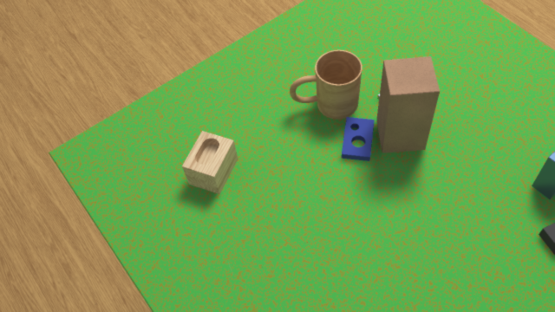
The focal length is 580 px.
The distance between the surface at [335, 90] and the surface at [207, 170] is 8.8 in.
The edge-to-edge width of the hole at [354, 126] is 0.5 in.
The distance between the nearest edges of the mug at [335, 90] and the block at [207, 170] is 4.7 in.
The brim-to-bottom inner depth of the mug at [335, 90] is 3.3 in.
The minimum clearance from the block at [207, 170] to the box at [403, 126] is 8.7 in.
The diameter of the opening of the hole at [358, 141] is 0.9 in.
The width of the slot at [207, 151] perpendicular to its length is 1.0 in.
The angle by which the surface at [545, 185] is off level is 90 degrees.
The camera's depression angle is 57 degrees.
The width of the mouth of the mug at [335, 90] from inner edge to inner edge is 2.6 in.
